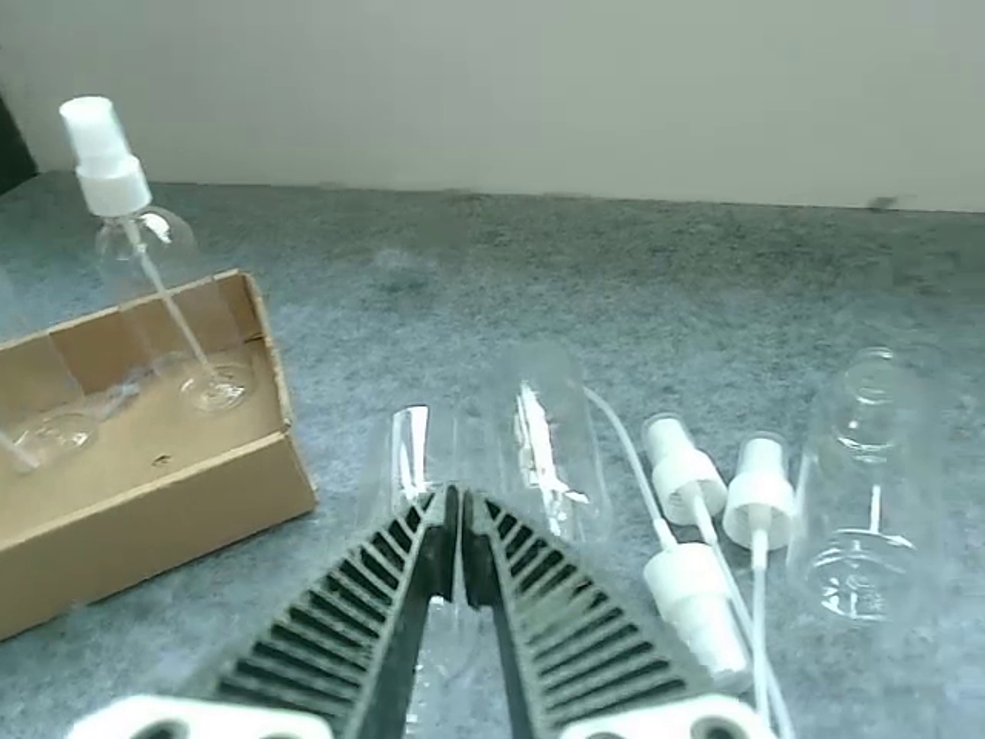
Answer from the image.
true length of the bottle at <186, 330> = 145 mm
